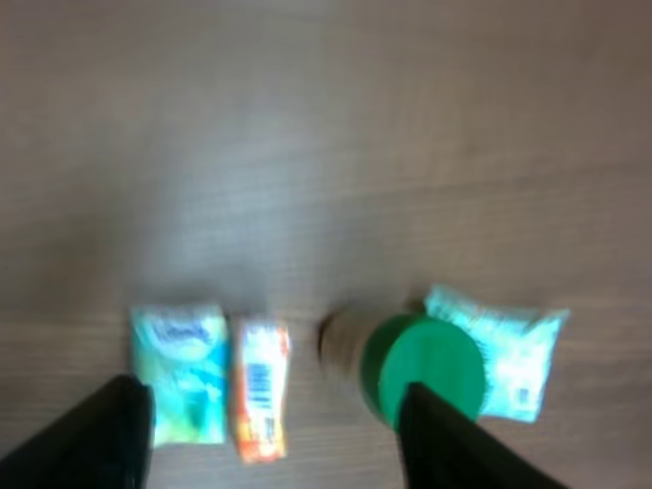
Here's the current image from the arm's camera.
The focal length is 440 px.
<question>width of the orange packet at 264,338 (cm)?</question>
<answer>Probably around 2.6 cm.</answer>
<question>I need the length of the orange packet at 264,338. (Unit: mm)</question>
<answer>It comes to about 78 mm.</answer>
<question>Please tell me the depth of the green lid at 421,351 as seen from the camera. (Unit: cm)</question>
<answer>Around 22.2 cm.</answer>
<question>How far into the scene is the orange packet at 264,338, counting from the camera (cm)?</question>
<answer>Approximately 23.3 cm.</answer>
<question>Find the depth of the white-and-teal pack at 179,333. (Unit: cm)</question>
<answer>It's 23.9 cm away.</answer>
